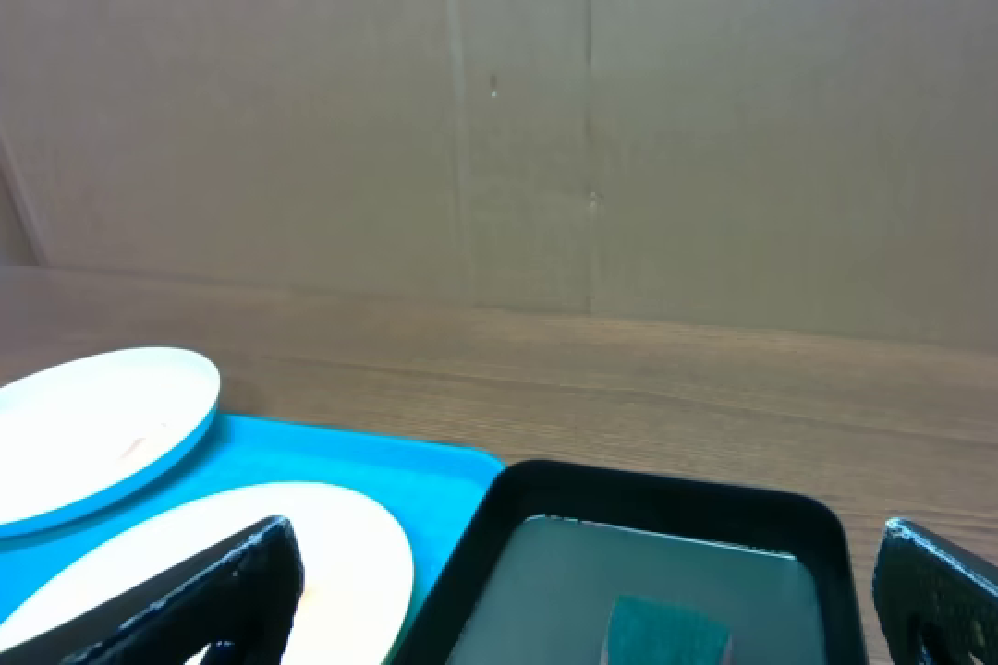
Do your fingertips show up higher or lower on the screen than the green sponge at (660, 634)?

The fingertips are higher in the picture.

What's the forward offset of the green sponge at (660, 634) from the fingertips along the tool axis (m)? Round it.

Looks like 0.11 m.

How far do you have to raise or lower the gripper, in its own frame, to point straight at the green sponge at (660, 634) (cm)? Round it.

The gripper's vertical error to the green sponge at (660, 634), expressed in its own frame, is 16 cm down.

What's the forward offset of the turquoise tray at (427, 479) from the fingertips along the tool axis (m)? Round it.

Looks like 0.25 m.

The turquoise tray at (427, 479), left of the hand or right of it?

Left!

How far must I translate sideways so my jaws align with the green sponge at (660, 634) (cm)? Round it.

3 cm right or so.

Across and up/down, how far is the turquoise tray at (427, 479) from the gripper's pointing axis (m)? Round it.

Move the gripper 0.11 m left and 0.19 m down.

